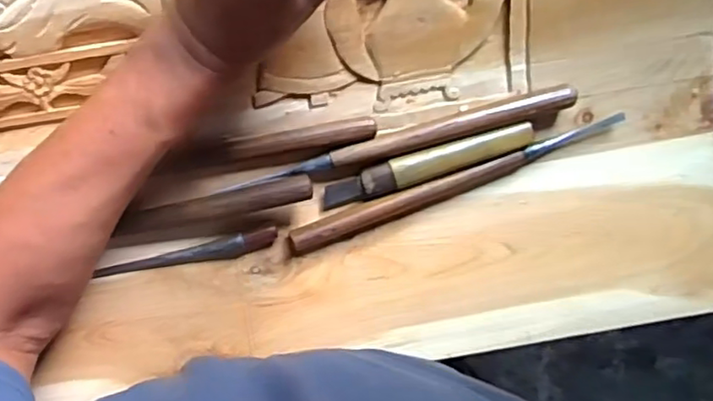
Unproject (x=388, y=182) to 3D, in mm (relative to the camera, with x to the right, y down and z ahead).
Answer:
(19, -13, 443)

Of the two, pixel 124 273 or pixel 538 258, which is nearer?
pixel 124 273

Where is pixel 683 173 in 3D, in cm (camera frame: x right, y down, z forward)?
(22.9, -2.1, 51.5)

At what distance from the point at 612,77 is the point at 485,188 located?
114 mm

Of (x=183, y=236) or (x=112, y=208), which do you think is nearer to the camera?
(x=112, y=208)

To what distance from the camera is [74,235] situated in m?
0.33

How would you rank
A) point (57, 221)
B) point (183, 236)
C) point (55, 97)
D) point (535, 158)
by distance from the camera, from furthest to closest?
point (535, 158) > point (183, 236) > point (55, 97) > point (57, 221)

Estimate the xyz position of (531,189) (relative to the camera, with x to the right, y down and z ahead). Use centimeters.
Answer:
(11.9, -0.9, 48.2)

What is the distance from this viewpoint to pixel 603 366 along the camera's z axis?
1.24 metres

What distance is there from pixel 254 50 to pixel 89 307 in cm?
22.7

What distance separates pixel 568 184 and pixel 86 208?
33.8 centimetres

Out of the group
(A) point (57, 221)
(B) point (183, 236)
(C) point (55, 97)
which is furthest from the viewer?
(B) point (183, 236)

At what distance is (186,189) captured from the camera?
0.41 metres

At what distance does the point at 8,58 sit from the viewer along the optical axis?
35.1 cm

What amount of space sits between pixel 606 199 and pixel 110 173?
1.150 feet

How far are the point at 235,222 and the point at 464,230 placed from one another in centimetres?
16.6

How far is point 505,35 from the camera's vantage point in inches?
17.54

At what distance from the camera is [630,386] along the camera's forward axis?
1.22 m

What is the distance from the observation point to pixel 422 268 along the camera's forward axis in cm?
47.0

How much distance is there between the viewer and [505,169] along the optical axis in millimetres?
470

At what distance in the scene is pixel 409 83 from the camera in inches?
17.40

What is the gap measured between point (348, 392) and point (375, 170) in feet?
0.50

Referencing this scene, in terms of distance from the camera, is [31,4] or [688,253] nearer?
[31,4]
